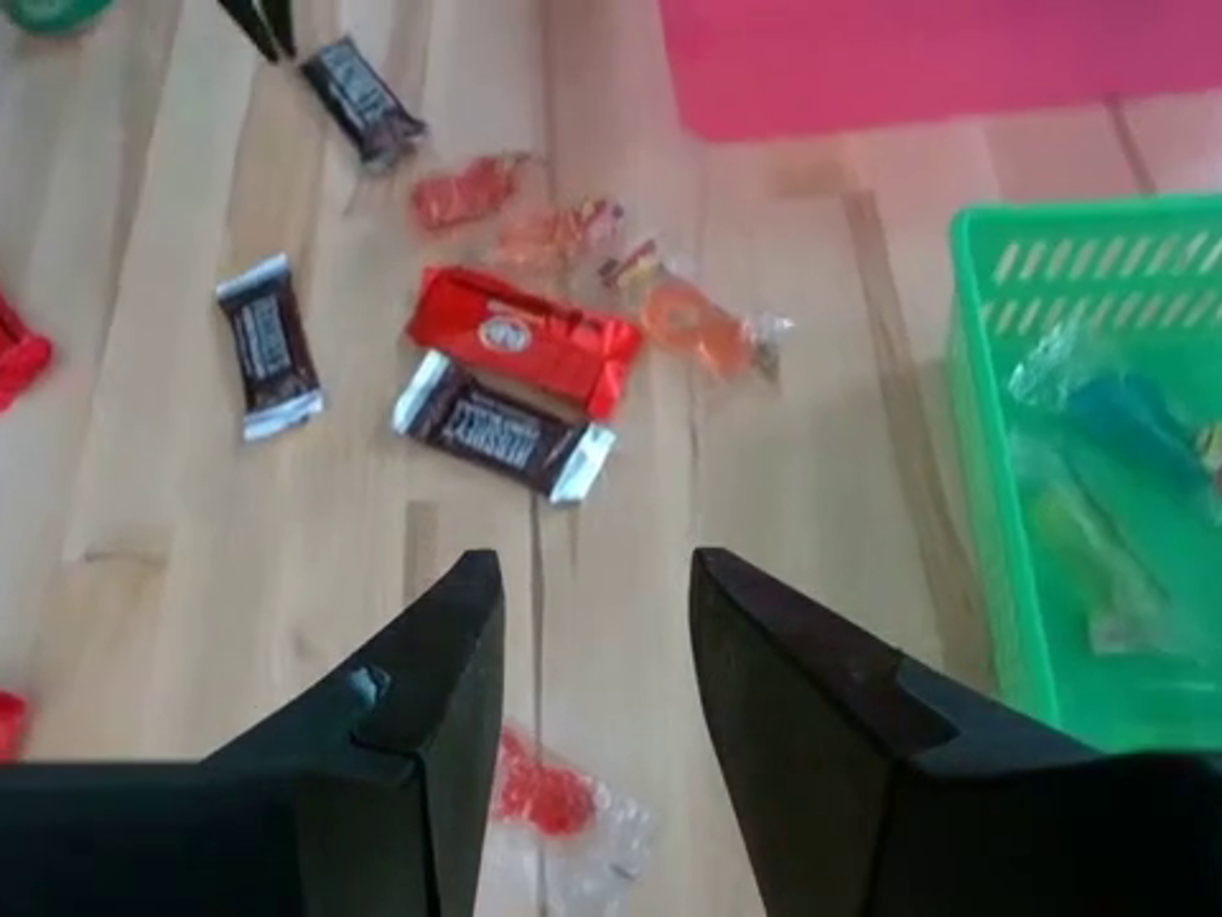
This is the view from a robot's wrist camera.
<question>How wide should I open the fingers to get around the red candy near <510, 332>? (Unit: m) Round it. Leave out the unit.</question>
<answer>0.03</answer>
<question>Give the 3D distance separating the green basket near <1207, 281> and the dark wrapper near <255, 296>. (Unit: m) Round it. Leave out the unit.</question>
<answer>0.32</answer>
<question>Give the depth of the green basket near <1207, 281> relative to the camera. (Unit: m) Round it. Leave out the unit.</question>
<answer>0.24</answer>
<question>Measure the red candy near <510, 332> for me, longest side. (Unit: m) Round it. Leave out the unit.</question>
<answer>0.08</answer>
